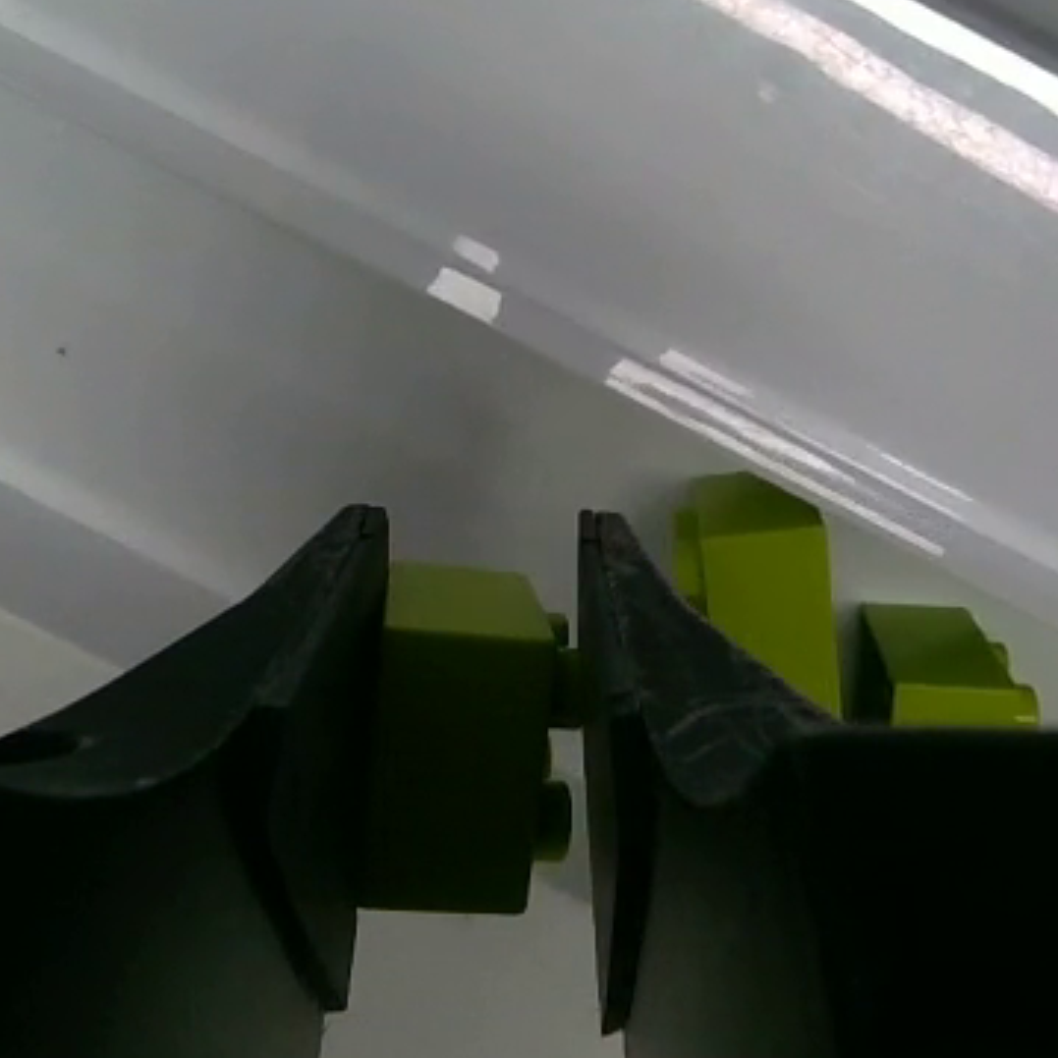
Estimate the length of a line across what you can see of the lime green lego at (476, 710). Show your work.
Actual size ≈ 3.8 cm
Endpoints: (460, 911), (488, 574)
Apparent size = √((488 − 460)² + (911 − 574)²) = 338 px
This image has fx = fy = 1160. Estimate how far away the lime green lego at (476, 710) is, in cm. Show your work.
Depth = focal length × actual size ÷ apparent size = 1160 × 3.8 ÷ 338 = 13.0 cm
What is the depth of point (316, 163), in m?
0.202
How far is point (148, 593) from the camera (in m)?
0.219
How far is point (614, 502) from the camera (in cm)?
21.1
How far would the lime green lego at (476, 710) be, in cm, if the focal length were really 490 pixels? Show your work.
Depth = focal length × actual size ÷ apparent size = 490 × 3.8 ÷ 338 = 5.5 cm
